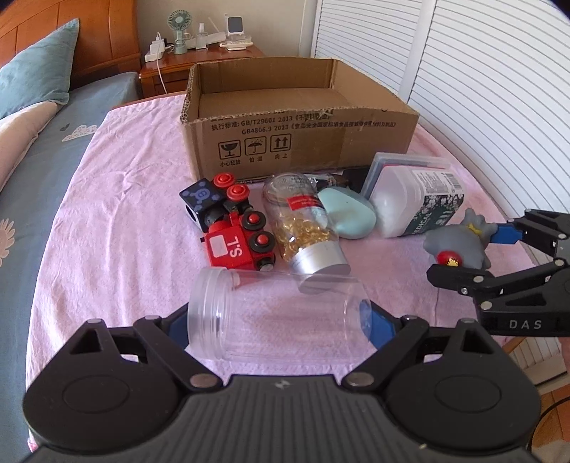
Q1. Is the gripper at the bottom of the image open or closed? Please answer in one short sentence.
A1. The gripper is open, with its jaws spread apart on either side of a pale, rounded object.

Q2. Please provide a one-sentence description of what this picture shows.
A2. A black robotic gripper is positioned around a pale, rounded object at a cloth-covered table that also holds an open box, red and black toy-like items and several containers, with a second black gripper at the right and furniture in the background.

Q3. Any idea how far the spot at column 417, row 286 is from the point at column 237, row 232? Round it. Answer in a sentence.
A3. The straight-line distance between the spot at column 417, row 286 and the point at column 237, row 232 is 16 centimetres.

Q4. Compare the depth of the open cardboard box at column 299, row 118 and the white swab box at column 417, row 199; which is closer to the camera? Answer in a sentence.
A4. Of the open cardboard box at column 299, row 118 and the white swab box at column 417, row 199, the one in front from the camera's view is the white swab box.

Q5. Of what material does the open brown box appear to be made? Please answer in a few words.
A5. It appears to be cardboard.

